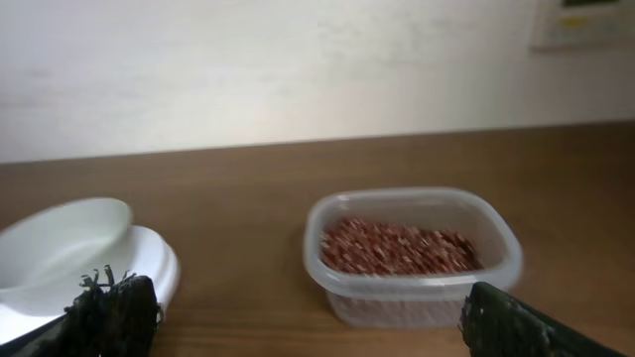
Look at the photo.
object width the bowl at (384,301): 15.5 centimetres
